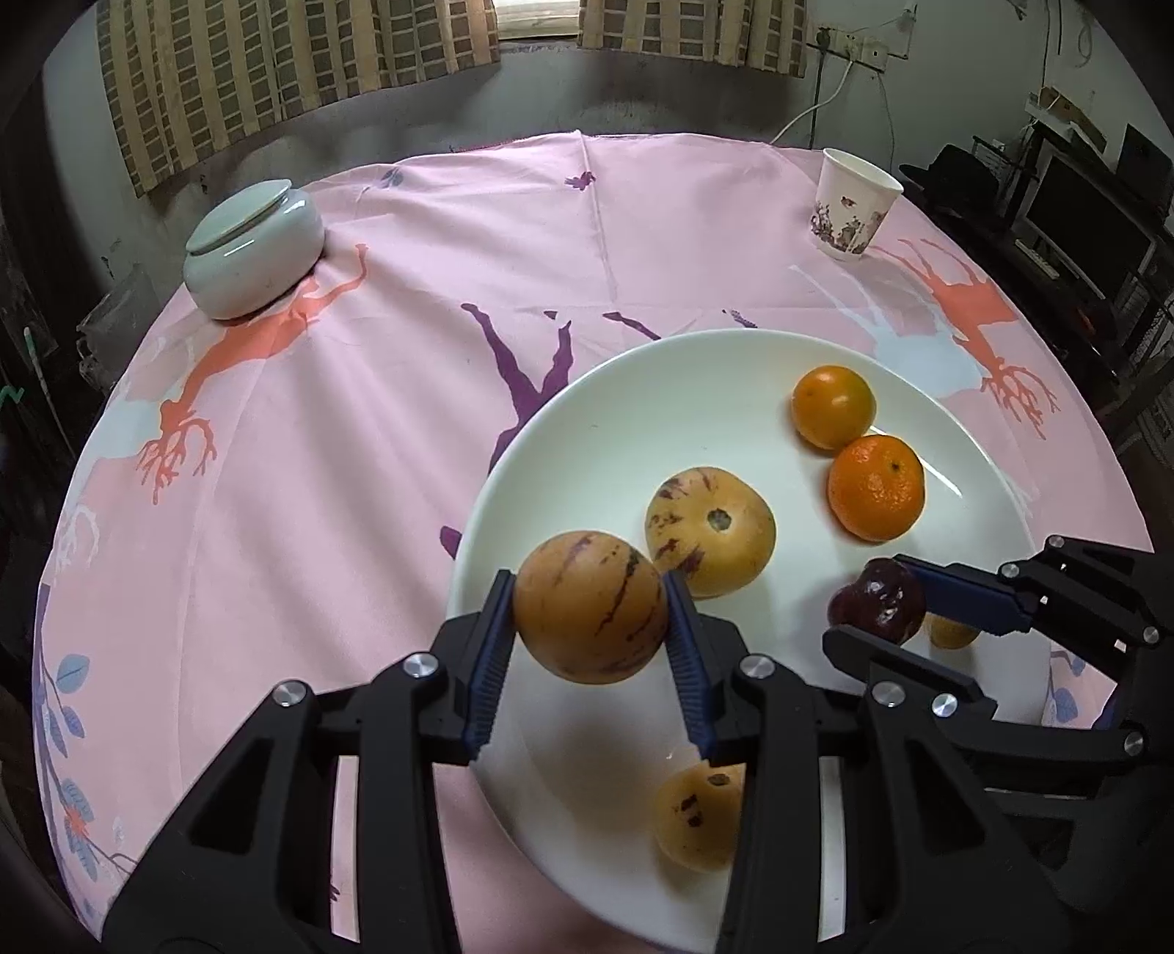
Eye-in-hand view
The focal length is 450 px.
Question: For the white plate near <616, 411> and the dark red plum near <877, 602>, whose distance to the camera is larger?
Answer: The more distant is the white plate.

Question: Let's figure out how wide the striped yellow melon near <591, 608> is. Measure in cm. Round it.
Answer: About 4 centimeters across.

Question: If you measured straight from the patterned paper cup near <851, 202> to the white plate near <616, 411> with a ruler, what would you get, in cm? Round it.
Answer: I get 28 centimeters.

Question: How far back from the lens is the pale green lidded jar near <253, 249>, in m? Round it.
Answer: 0.25 meters from the camera.

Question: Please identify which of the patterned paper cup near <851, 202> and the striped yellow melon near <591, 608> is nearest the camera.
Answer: The striped yellow melon is closer.

